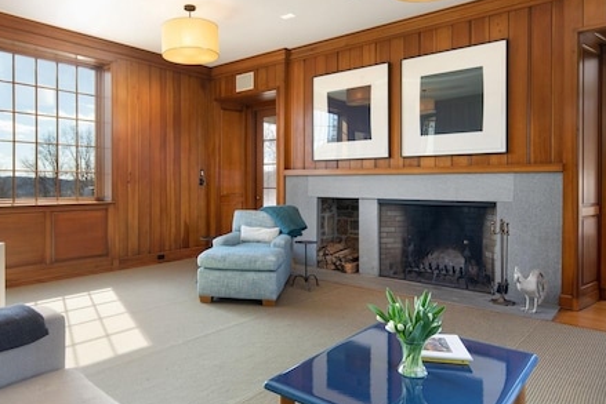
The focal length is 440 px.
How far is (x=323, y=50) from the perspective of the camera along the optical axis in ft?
17.8

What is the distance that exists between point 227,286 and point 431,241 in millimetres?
2399

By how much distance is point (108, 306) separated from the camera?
3710mm

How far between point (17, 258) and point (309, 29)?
160 inches

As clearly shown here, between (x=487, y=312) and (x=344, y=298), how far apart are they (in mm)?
1201

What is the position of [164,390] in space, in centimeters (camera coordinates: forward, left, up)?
(227, 73, -100)

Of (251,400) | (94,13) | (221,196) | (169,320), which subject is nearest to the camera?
(251,400)

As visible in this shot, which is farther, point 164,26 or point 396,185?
point 396,185

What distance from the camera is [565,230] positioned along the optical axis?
13.0ft

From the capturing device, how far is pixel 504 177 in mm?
4243

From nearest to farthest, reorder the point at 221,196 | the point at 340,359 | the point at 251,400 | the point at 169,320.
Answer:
1. the point at 340,359
2. the point at 251,400
3. the point at 169,320
4. the point at 221,196

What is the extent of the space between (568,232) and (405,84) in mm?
2092

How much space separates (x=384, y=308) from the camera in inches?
153

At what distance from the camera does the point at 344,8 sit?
4.40 m

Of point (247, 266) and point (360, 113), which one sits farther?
point (360, 113)

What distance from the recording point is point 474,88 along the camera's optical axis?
4.42 m

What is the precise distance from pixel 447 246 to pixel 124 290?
11.2 ft

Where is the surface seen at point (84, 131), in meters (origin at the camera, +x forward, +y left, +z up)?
(5.23, 2.72, 0.88)

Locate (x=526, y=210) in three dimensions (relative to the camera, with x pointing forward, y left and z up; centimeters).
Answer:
(415, -199, -7)

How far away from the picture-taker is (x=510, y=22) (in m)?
4.23

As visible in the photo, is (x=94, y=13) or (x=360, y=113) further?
(x=360, y=113)

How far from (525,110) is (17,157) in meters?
5.21

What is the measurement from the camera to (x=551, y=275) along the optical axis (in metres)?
4.05
